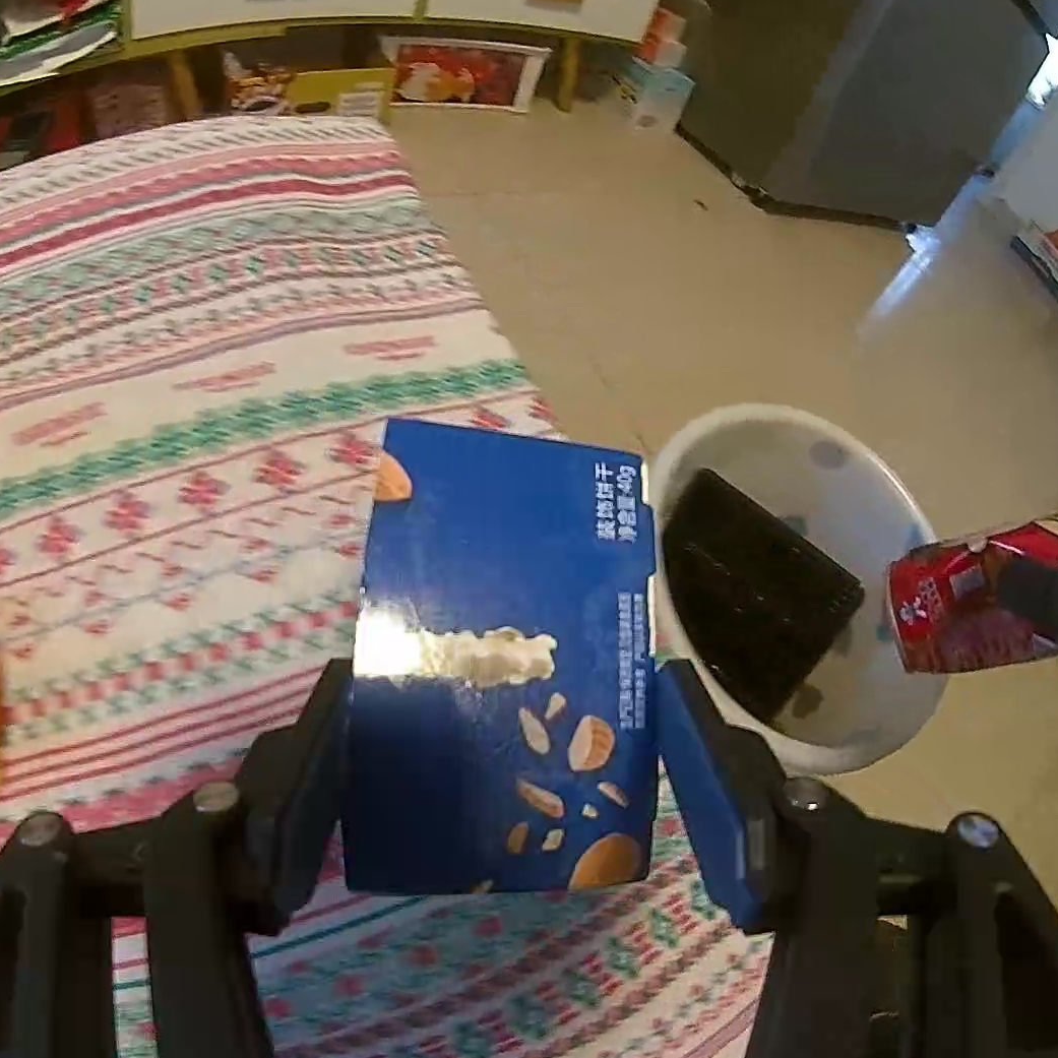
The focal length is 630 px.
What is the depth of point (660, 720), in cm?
10.9
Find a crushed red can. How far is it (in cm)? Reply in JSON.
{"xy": [949, 623], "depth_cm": 18.2}
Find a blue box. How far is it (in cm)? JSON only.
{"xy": [503, 756], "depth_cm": 10.3}
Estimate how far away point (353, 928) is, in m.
0.138
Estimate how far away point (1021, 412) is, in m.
1.081
